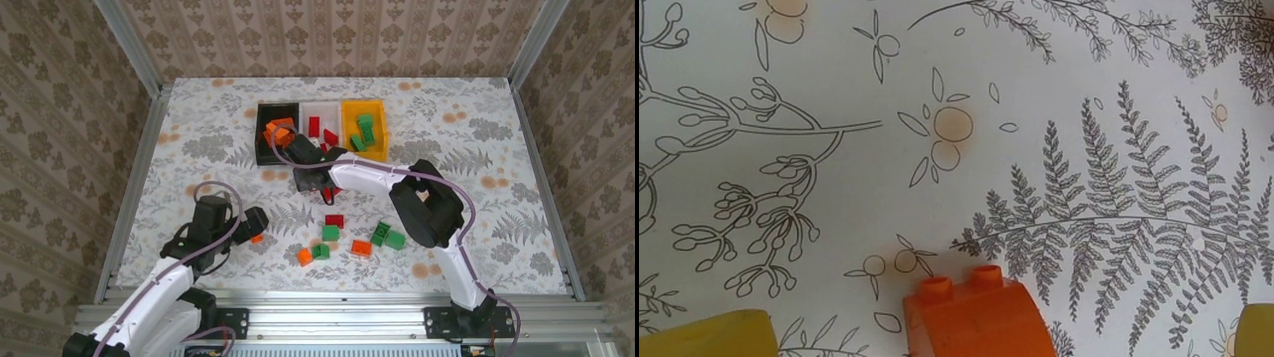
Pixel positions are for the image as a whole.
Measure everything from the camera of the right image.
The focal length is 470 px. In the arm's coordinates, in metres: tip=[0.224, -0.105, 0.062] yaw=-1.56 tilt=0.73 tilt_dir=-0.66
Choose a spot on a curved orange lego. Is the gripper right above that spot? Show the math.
Curved orange lego: at (982, 355)
Where the gripper would land: (939, 296)
Gap right in the image ≈ 0.007 m
Gap up in the image ≈ -0.013 m
Image right, in the arm's axes = (cos(yaw), sin(yaw)) = (cos(-1.56), sin(-1.56)) = (0.011, -1.000)
Image up, in the arm's axes = (-sin(yaw), cos(yaw)) = (1.000, 0.011)
Move = gap right · image right + gap up · image up = 0.007 · (0.011, -1.000) + (-0.013) · (1.000, 0.011) = (-0.013, -0.007) m
Target = tip + move = (0.224, -0.105) + (-0.013, -0.007) = (0.211, -0.112) m
Length of the move = √((-0.013)² + (-0.007)²) = 0.015 m
Lined up (within 0.02 m)? 0.015 < 0.02, so yes
